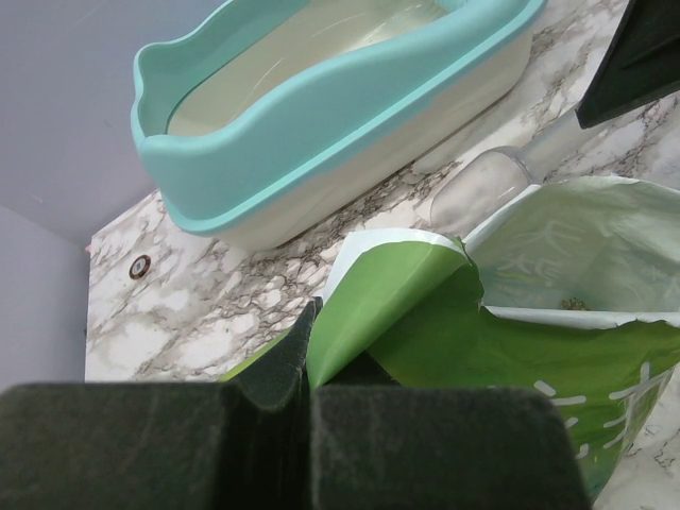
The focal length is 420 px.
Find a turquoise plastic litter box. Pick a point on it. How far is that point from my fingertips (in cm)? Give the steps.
Where the fingertips would meet: at (324, 312), depth ≈ 14.9 cm
Turquoise plastic litter box: at (279, 111), depth ≈ 37.2 cm
Ahead = object depth - fingertip depth = 37.2 - 14.9 = 22.3 cm
Right of the fingertips ≈ -5.0 cm
Down from the fingertips ≈ -15.2 cm
Distance = √(ahead² + right² + down²) = √(22.3² + (-5.0)² + (-15.2)²) = 27.4 cm
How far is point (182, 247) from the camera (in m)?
0.596
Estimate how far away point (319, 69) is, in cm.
36.5
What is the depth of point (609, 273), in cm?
17.6
